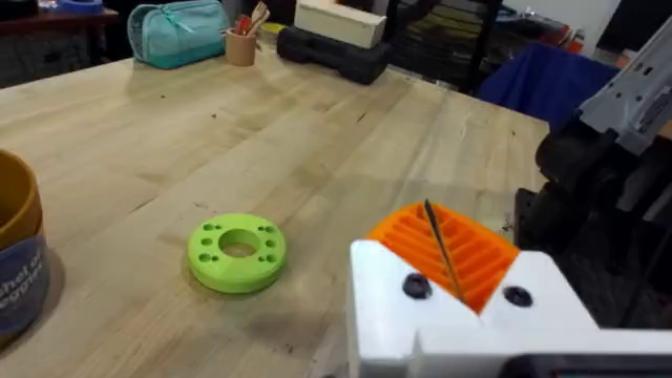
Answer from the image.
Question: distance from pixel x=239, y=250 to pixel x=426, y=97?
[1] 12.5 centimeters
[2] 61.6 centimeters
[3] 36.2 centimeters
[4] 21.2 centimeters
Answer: [2] 61.6 centimeters

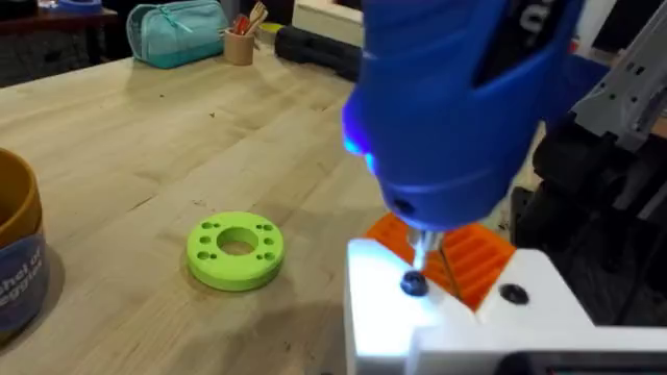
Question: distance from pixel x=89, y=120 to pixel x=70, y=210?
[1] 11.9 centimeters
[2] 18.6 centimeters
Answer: [2] 18.6 centimeters

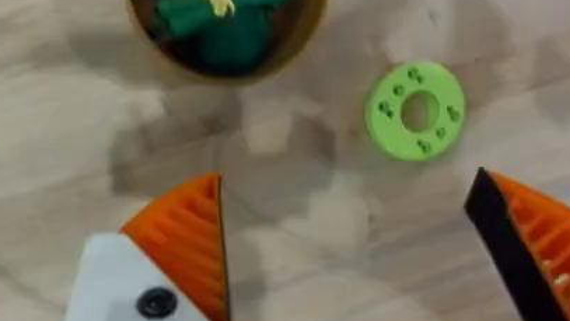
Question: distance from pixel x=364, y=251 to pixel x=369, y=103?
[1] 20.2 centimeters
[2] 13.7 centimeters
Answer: [2] 13.7 centimeters

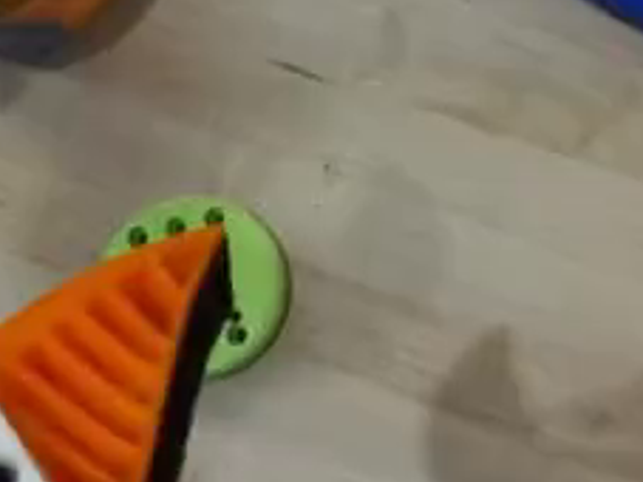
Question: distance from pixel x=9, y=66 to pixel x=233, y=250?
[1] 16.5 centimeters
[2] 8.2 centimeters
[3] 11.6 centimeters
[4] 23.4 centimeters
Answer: [1] 16.5 centimeters

